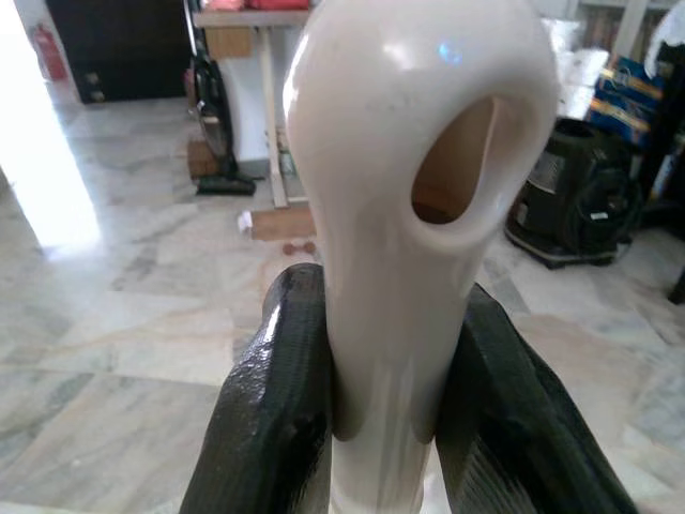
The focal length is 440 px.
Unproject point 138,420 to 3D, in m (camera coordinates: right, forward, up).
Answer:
(-0.449, 0.917, -0.349)

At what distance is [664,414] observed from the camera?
932mm

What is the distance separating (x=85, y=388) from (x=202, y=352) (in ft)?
0.867

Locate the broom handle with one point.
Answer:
[408,160]

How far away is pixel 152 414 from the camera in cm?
92.6

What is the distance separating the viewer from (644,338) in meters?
1.119

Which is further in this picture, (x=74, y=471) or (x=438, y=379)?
(x=74, y=471)

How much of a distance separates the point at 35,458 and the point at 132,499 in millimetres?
232

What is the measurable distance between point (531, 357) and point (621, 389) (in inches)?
44.43

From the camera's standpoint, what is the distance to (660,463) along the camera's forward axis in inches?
33.33

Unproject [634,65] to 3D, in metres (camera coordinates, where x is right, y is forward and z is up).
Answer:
(0.841, 1.284, 0.563)

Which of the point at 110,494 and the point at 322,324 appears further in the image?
the point at 110,494

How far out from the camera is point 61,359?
1.054 metres

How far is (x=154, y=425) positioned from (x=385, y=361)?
0.999 meters

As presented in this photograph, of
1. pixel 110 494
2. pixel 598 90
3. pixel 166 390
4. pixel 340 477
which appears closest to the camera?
pixel 340 477

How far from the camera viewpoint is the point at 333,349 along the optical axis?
0.067 m

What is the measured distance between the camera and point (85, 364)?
1.041 m

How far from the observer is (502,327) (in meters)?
0.071
